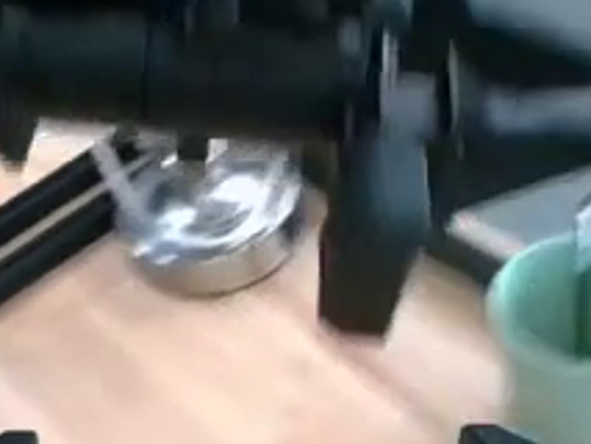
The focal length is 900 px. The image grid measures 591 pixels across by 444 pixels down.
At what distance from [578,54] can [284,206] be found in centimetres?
31.1

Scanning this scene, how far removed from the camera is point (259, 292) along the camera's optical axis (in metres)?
0.60

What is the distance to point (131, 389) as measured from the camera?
21.81 inches

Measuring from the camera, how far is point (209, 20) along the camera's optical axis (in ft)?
0.90

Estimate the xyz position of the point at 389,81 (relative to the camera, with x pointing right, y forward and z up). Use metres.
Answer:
(0.027, 0.278, 0.041)

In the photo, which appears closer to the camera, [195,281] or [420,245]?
[420,245]

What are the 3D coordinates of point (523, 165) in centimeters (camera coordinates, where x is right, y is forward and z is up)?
(7.0, 29.8, 1.7)

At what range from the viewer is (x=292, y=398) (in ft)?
1.76

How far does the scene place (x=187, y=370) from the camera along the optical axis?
56.1 centimetres

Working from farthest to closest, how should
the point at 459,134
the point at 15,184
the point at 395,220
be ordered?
1. the point at 15,184
2. the point at 459,134
3. the point at 395,220

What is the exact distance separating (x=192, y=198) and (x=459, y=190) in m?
0.32

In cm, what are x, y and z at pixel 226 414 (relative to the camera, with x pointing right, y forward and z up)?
(-4.2, 53.1, -11.6)

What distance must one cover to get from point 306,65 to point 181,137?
0.05 meters

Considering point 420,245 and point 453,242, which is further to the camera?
point 453,242

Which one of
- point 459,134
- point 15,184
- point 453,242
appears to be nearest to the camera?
point 459,134

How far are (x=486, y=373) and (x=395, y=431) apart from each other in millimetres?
66

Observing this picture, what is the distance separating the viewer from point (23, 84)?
277mm

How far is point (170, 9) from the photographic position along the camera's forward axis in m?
0.27

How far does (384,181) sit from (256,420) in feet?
1.04

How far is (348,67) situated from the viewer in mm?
280

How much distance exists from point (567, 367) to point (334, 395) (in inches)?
6.52

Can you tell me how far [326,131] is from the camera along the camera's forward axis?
28.7 centimetres
